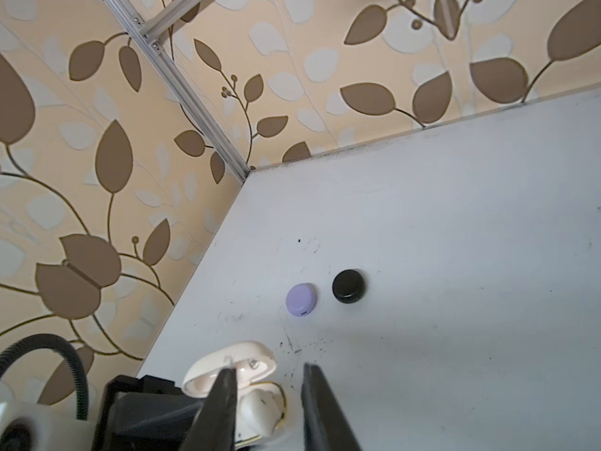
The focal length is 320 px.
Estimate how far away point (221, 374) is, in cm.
8.5
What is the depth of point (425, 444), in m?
0.312
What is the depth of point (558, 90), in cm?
52.0
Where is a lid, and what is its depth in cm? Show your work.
Position in the image: (249, 357)
Edges: (181, 388), (272, 352)
Span in pixels = √((272 − 181)² + (388 − 352)²) = 98 px
True span ≈ 5.4 cm
Depth = focal length × true span ÷ span in pixels = 320 × 5.4 ÷ 98 = 17.6 cm
